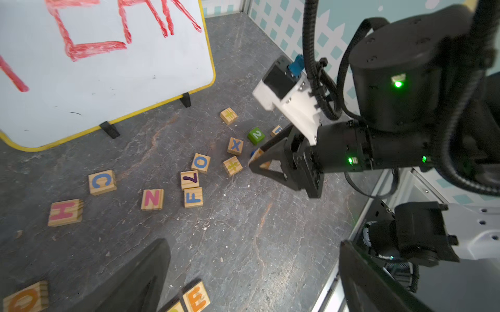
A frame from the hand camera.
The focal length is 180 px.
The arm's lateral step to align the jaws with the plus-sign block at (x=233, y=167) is 38 millimetres to the left.
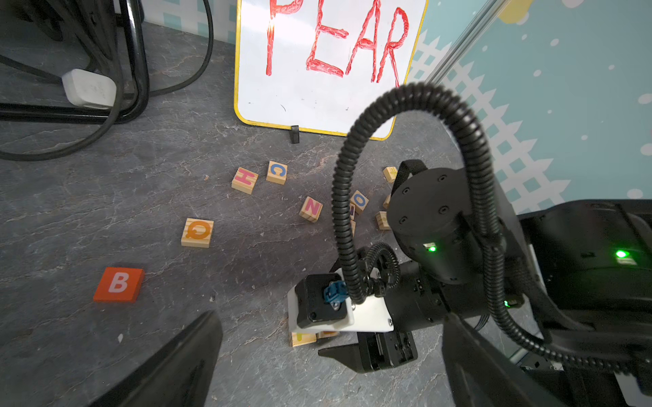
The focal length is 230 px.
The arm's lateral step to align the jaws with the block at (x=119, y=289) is 205 millimetres to the left.
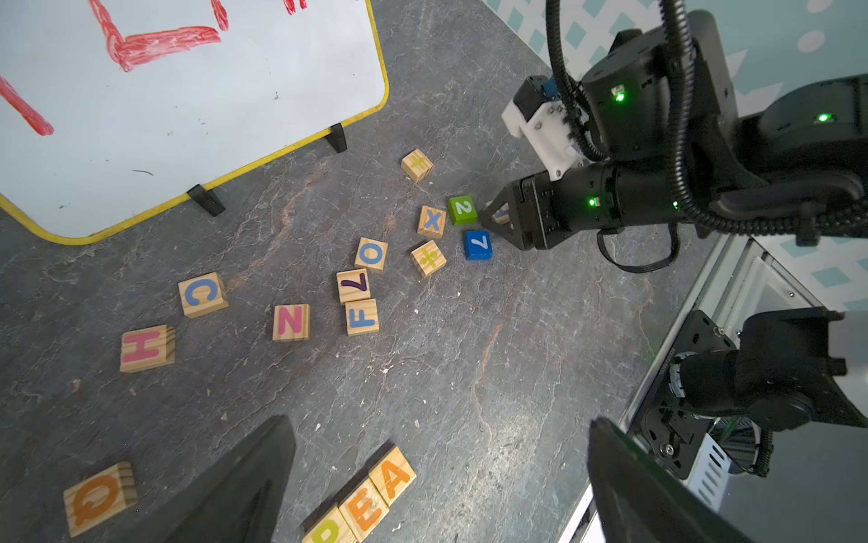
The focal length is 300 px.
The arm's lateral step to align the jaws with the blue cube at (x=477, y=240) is 48 millimetres to the right.
